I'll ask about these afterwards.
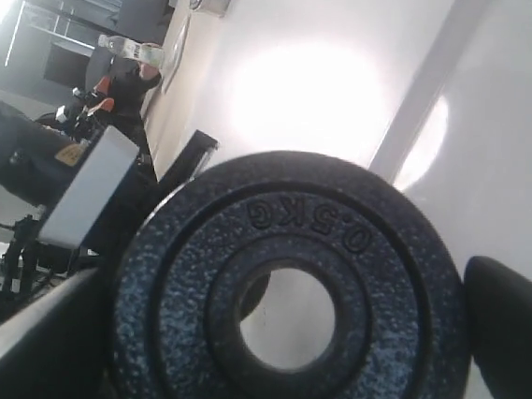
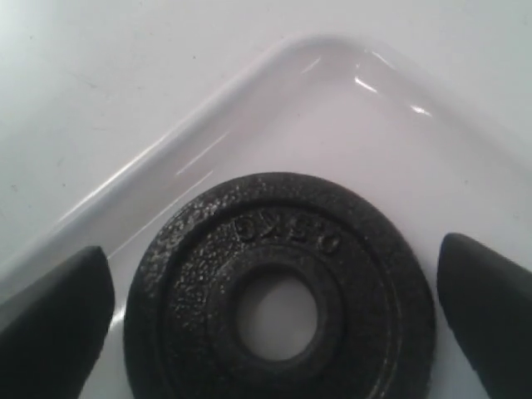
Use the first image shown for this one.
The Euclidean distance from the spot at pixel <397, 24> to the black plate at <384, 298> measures 11.3 inches.
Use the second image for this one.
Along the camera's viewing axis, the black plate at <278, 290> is 5.3 inches out.
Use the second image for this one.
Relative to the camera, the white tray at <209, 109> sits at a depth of 6.6 inches.
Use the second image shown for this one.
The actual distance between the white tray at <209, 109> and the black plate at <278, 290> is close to 3.1 inches.
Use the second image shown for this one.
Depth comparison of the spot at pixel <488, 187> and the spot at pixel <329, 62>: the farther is the spot at pixel <329, 62>.
